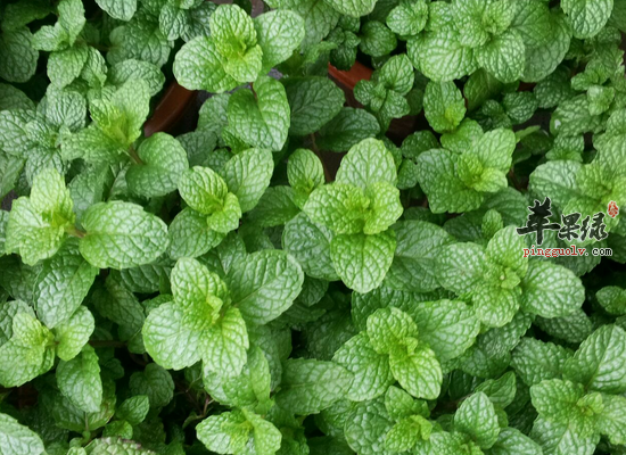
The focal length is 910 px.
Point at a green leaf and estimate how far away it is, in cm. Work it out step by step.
Pixel: (63, 286)
Opposite edges: (46, 324), (76, 245)
Apparent size = sqrt((76 - 46)^2 + (324 - 245)^2) = 85 px
Actual size ≈ 4.1 cm
Distance from the camera = focal length * actual size / apparent size = 910 * 4.1 / 85 = 43.9 cm
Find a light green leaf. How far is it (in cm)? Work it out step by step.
Pixel: (122, 236)
Opposite edges: (85, 233), (167, 239)
Apparent size = sqrt((167 - 85)^2 + (239 - 233)^2) = 82 px
Actual size ≈ 3.8 cm
Distance from the camera = focal length * actual size / apparent size = 910 * 3.8 / 82 = 42.2 cm
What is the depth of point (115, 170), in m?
0.475
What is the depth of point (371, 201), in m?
0.435
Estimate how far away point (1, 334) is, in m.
0.460
